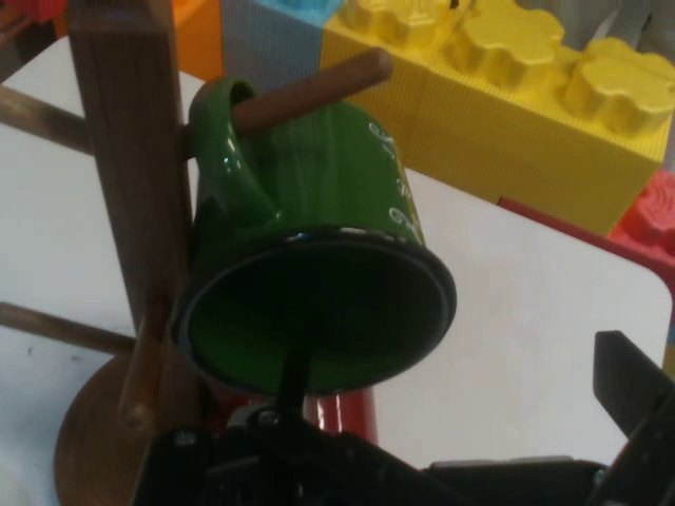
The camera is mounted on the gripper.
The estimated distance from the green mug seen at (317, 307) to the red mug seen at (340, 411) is 2.3 inches.
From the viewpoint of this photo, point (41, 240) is 18.0 inches away.
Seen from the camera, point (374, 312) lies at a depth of 9.3 inches.
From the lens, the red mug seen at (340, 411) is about 10.9 inches away.
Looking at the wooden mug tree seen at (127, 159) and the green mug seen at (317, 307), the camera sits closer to the wooden mug tree.
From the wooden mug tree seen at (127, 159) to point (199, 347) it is 2.7 inches.
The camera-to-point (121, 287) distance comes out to 17.4 inches.
